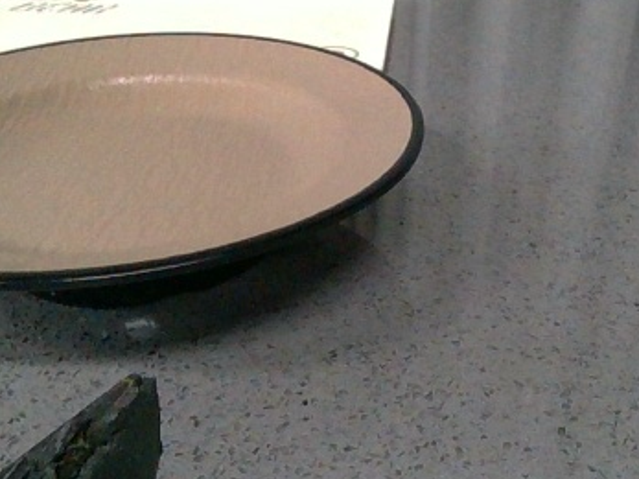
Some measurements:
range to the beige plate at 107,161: 31.6 cm.
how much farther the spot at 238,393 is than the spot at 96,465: 14.0 cm.
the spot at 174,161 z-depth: 31.6 cm.
